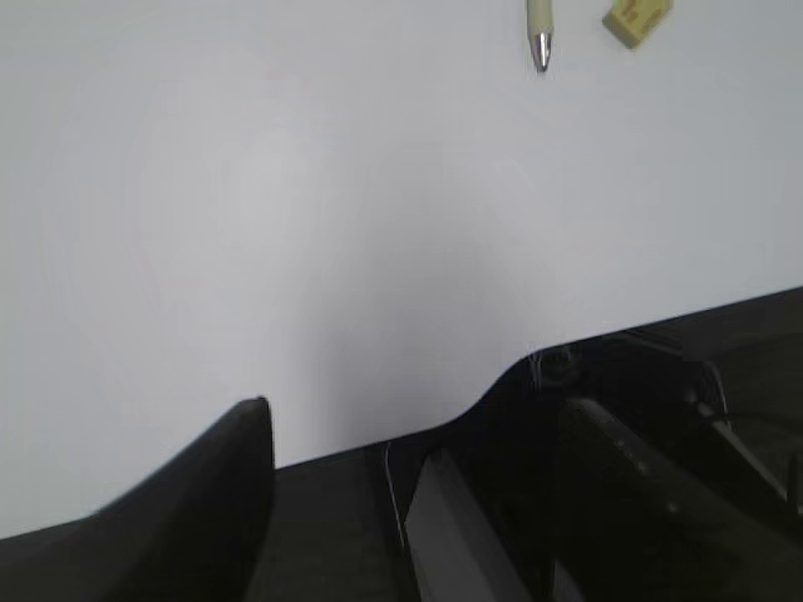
In this photo, is the eraser seen at (631, 19) on the left or the right side of the gripper?
right
robot gripper, reach the eraser seen at (631, 19): which vertical image direction?
up
On which side of the beige pen seen at (540, 31) does the gripper appear in the picture, right or left?
left
